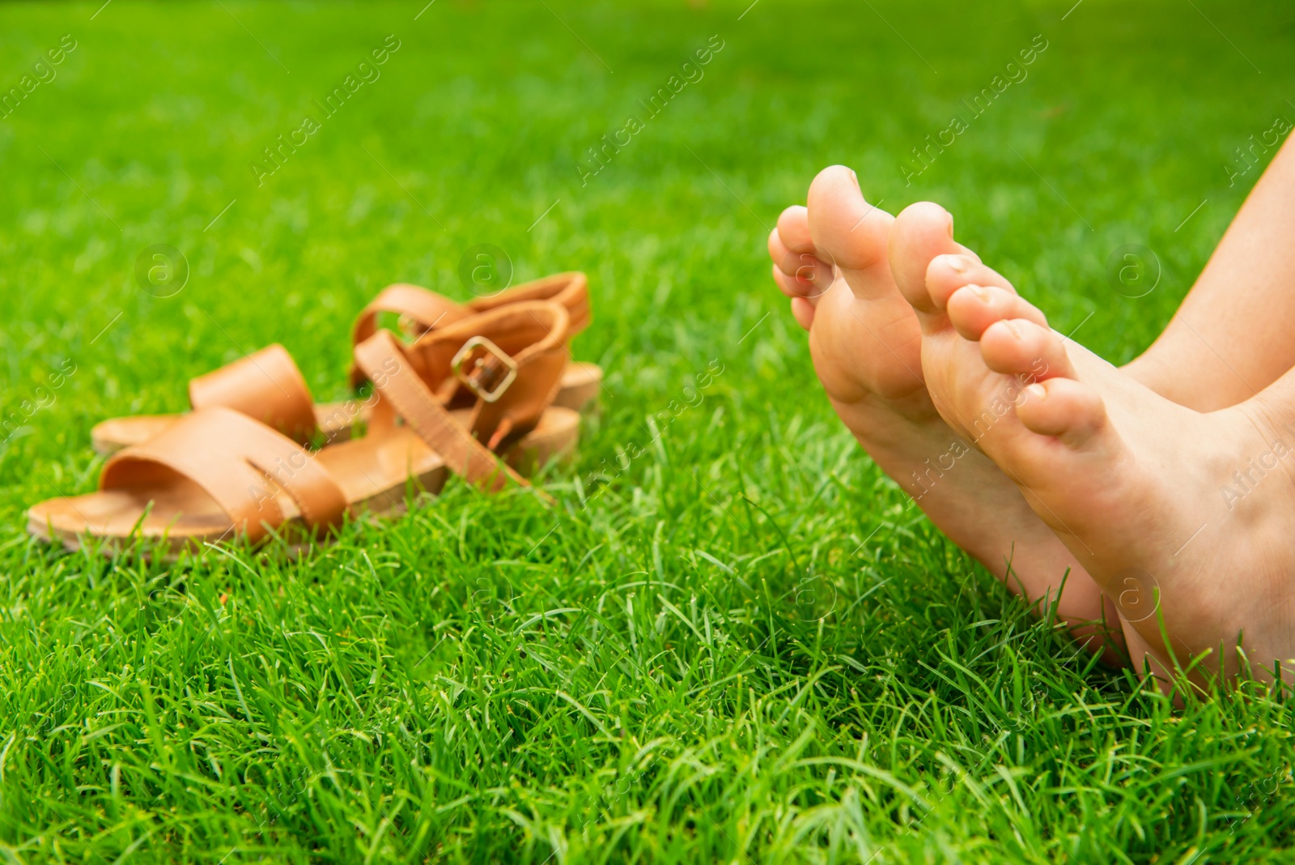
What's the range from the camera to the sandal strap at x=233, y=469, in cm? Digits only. 58.5
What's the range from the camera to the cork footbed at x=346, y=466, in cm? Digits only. 66.2
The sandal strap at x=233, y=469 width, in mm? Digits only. 44
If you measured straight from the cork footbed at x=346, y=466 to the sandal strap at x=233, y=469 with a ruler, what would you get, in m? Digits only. 0.082
